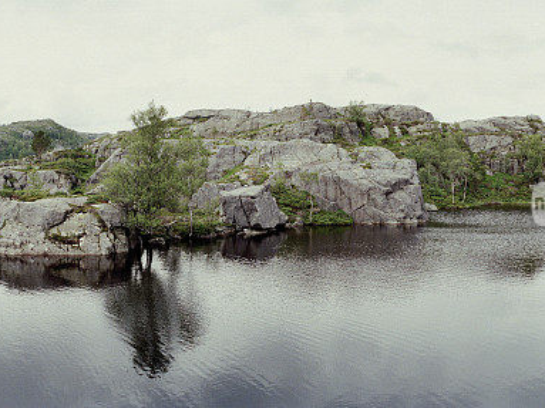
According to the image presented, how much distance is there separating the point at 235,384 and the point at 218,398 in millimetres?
1841

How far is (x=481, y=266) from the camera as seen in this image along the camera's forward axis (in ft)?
194

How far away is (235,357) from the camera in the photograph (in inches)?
1274

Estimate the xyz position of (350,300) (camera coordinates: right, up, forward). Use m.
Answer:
(6.86, -8.52, 45.31)

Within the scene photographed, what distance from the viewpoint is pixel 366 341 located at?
3497cm

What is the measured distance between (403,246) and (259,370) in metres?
49.5

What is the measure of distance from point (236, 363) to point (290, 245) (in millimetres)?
48100

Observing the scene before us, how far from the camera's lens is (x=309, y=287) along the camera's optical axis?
50.2 m

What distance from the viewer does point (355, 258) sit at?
67.0 metres

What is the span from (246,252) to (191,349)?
38808 millimetres

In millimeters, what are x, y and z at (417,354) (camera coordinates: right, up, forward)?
(9198, -9578, 32665)

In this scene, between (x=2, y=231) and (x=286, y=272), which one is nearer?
(x=286, y=272)

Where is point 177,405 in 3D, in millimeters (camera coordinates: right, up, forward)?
(-4835, -10228, 26154)

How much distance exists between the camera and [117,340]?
35411 mm

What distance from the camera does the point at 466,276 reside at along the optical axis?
5403cm

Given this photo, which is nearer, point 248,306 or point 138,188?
point 248,306

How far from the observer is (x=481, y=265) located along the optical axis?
5993 centimetres

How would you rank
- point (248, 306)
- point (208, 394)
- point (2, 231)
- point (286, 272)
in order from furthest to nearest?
1. point (2, 231)
2. point (286, 272)
3. point (248, 306)
4. point (208, 394)

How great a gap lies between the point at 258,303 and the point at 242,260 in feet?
69.9

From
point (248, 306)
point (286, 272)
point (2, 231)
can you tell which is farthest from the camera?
point (2, 231)

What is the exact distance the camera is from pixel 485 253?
67.3m

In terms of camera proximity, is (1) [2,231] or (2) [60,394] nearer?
(2) [60,394]

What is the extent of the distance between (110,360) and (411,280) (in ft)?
104
